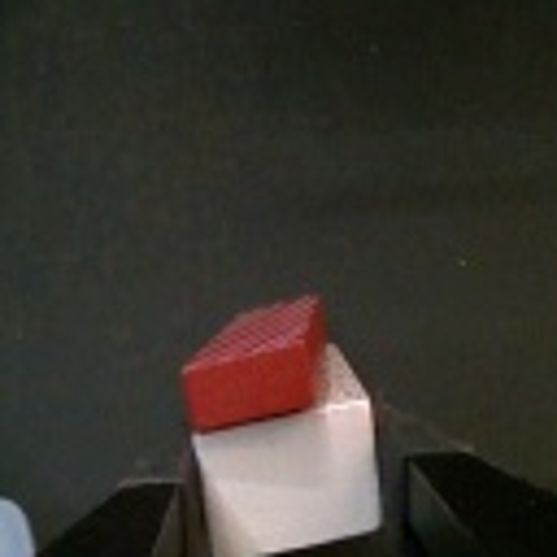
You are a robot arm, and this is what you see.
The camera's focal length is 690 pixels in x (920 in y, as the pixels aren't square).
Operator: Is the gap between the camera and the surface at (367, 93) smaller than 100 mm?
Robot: no
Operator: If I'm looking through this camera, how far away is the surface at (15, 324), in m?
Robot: ~0.216 m
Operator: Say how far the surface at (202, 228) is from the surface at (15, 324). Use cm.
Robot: ~6.4 cm
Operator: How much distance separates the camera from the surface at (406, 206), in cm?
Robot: ~22.8 cm
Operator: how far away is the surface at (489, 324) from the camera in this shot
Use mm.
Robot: ~209 mm
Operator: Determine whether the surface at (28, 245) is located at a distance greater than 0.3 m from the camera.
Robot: no
